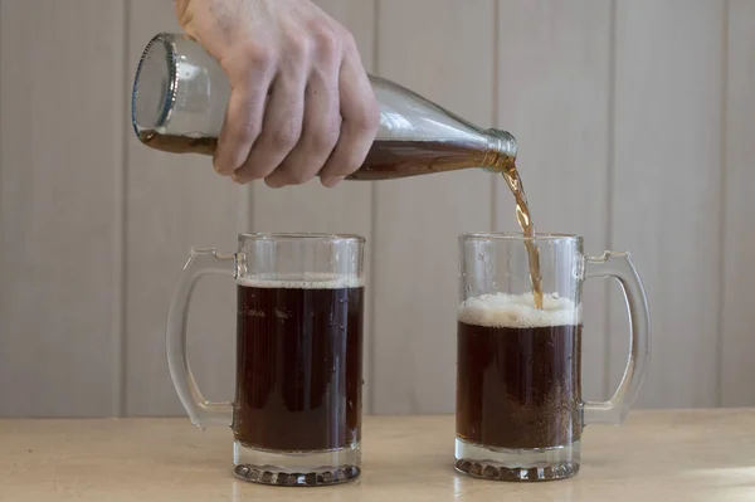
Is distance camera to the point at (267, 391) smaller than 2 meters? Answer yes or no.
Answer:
yes
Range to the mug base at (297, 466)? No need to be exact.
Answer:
0.98 meters
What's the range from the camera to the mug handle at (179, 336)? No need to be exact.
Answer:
1.02 meters
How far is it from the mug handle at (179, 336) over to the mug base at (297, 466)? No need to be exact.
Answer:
0.12 meters
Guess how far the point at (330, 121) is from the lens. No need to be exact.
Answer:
0.93 meters
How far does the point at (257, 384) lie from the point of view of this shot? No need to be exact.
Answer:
0.99 meters
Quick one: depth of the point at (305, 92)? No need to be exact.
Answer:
0.93 meters
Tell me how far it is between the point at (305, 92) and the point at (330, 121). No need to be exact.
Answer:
0.02 meters
